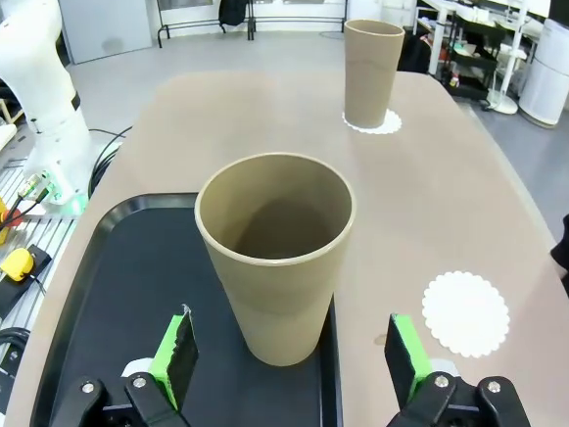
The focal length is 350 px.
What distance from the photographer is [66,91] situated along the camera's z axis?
534mm

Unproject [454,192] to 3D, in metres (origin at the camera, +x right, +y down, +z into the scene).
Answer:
(0.225, -0.029, 0.431)

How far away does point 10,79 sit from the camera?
42.3cm

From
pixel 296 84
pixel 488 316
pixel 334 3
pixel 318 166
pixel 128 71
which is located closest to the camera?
pixel 318 166

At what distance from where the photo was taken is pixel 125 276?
0.341 metres

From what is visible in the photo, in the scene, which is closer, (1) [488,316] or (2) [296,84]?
(1) [488,316]

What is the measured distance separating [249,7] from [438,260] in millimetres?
3808

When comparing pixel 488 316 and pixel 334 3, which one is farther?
pixel 334 3

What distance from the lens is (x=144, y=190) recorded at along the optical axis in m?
0.440

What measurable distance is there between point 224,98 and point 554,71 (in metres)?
2.669

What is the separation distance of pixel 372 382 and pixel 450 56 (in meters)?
2.733

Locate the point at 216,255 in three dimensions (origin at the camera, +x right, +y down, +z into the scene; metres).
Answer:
(-0.032, 0.020, 0.167)

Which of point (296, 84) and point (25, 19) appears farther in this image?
point (296, 84)

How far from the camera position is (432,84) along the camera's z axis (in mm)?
669

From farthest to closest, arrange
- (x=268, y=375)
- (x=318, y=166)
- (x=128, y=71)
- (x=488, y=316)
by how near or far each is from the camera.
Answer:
1. (x=128, y=71)
2. (x=488, y=316)
3. (x=268, y=375)
4. (x=318, y=166)

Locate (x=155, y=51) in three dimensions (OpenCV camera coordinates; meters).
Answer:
(-1.401, -1.775, 3.409)

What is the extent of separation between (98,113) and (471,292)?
284.3cm

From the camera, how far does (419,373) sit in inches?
3.65

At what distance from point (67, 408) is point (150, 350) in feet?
0.749

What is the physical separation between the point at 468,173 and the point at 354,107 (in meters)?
0.199

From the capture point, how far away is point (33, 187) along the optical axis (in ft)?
1.925

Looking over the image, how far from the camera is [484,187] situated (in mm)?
438

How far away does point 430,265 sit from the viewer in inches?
13.71
